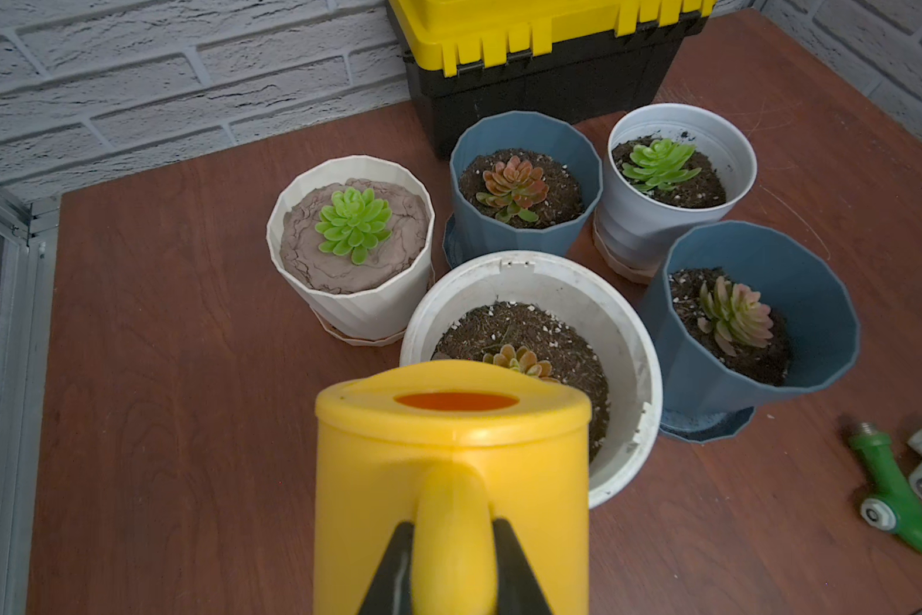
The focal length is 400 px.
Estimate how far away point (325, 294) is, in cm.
30.4
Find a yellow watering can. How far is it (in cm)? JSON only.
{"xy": [453, 478], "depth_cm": 7.4}
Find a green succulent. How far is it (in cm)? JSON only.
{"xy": [352, 221], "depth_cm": 32.7}
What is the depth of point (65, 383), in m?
0.41
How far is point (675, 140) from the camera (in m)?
0.42
